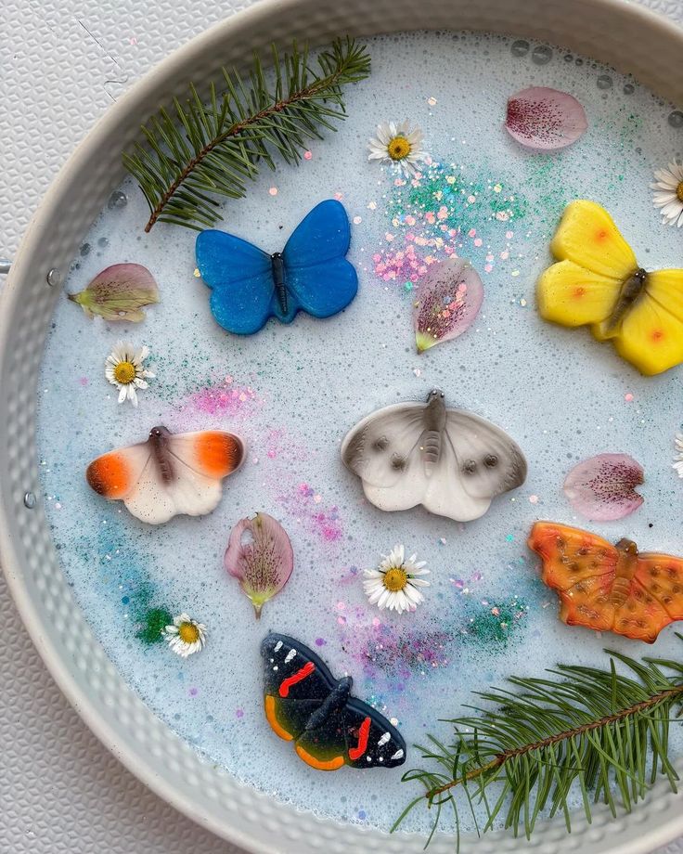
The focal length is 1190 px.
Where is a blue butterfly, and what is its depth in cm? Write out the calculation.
Pixel: (279, 273)
Opposite edges: (212, 290), (348, 249)
Size in the image = √((348 − 212)² + (290 − 249)²) = 142 px
Actual size ≈ 4.9 cm
Depth = focal length × actual size / size in the image = 1190 × 4.9 / 142 = 41.1 cm
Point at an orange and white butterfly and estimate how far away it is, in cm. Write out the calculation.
Pixel: (169, 473)
Opposite edges: (93, 486), (243, 459)
Size in the image = √((243 − 93)² + (486 − 459)²) = 152 px
Actual size ≈ 5.4 cm
Depth = focal length × actual size / size in the image = 1190 × 5.4 / 152 = 42.3 cm
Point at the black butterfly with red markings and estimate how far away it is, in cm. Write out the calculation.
Pixel: (324, 712)
Opposite edges: (261, 653), (393, 766)
Size in the image = √((393 − 261)² + (766 − 653)²) = 174 px
Actual size ≈ 6.2 cm
Depth = focal length × actual size / size in the image = 1190 × 6.2 / 174 = 42.4 cm
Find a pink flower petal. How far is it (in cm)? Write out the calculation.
Pixel: (259, 558)
Opposite edges: (256, 513), (260, 615)
Size in the image = √((260 − 256)² + (615 − 513)²) = 102 px
Actual size ≈ 3.7 cm
Depth = focal length × actual size / size in the image = 1190 × 3.7 / 102 = 43.2 cm
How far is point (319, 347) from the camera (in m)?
0.426
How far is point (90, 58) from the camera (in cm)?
44.5
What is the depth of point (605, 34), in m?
0.403
